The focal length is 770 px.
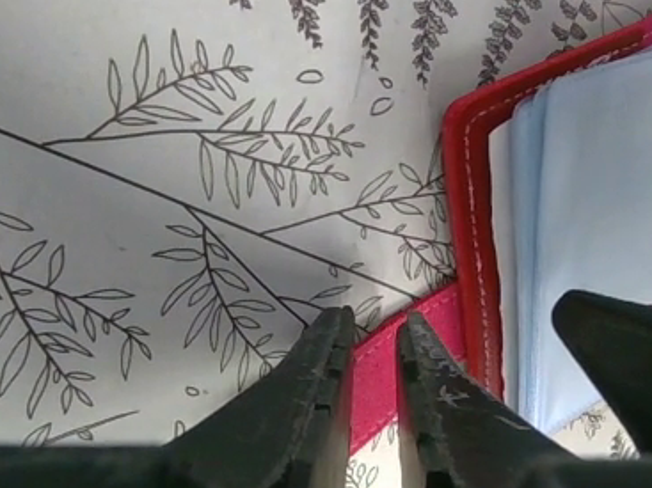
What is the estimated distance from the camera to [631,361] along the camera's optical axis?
0.480 ft

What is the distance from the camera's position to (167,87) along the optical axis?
11.7cm

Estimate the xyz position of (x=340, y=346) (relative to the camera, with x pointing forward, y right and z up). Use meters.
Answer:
(0.124, 0.003, -0.017)

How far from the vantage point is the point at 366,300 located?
0.154 meters

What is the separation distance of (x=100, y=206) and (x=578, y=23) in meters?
0.107

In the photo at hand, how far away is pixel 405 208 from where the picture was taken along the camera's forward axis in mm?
152

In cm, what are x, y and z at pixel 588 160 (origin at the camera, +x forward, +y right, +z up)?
(16.9, 6.0, 1.9)

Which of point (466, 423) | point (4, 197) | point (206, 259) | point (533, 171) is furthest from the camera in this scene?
point (533, 171)

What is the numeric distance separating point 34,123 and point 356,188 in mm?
58

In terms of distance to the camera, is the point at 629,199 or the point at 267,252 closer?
the point at 267,252

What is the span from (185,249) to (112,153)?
0.021 m

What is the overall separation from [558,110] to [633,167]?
32 mm

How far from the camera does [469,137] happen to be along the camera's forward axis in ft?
0.489

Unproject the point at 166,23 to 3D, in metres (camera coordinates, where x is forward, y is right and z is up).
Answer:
(0.113, -0.023, 0.032)

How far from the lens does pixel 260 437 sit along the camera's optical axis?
0.277ft

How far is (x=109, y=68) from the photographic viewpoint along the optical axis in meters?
0.111

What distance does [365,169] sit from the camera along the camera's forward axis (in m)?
0.143

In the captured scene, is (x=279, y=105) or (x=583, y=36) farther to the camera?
(x=583, y=36)

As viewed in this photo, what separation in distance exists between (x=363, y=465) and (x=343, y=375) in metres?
0.059

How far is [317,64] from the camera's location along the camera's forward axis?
12.9 centimetres

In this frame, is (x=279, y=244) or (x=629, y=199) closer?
(x=279, y=244)

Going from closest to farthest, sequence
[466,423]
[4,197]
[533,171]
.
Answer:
[466,423]
[4,197]
[533,171]
